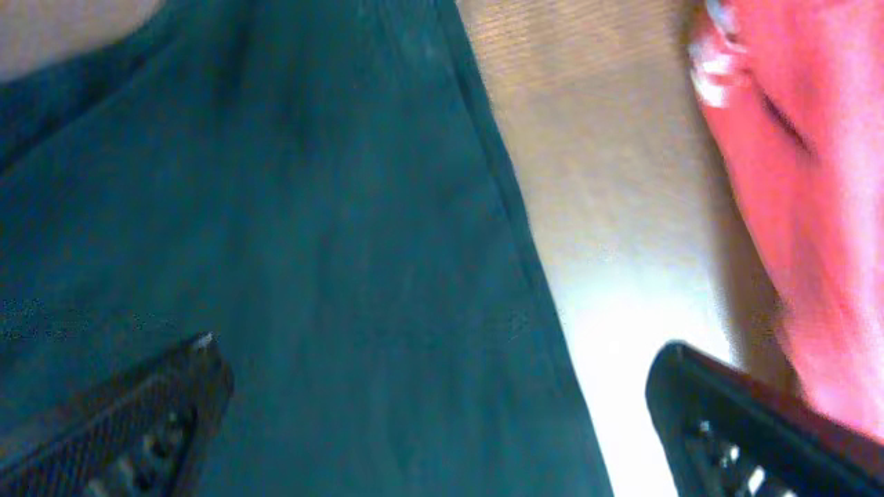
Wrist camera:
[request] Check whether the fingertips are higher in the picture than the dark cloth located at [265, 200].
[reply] no
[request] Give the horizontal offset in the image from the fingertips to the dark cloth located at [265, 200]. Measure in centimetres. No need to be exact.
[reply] 8 centimeters to the left
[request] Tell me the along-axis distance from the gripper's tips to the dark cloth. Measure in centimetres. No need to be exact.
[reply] 12 centimeters
